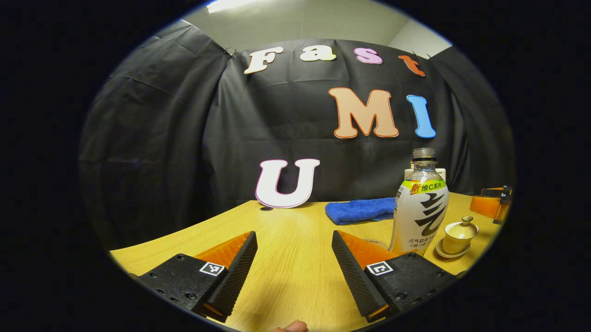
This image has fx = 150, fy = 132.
Of the pair the table located at (295,240) and pixel (226,108), the one farther out is pixel (226,108).
The depth of pixel (218,189) is 27.2 in.
The distance between the lens and pixel (374,169) is 26.3 in.
The camera sees pixel (229,122) at a depth of 27.8 in.
The photo places pixel (233,97) at a depth of 28.3 in.
